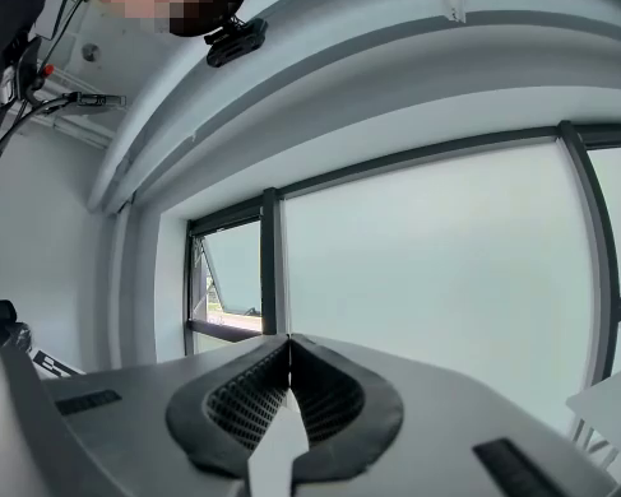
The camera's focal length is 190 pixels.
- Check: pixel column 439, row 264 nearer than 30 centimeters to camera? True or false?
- False.
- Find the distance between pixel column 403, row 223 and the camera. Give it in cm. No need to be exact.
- 84 centimeters.
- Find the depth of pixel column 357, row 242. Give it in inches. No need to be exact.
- 36 inches.
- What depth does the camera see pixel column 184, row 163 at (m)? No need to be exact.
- 1.04 meters.
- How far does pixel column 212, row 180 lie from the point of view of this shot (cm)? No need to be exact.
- 95 centimeters.
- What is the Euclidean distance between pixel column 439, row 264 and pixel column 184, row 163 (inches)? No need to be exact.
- 60 inches.
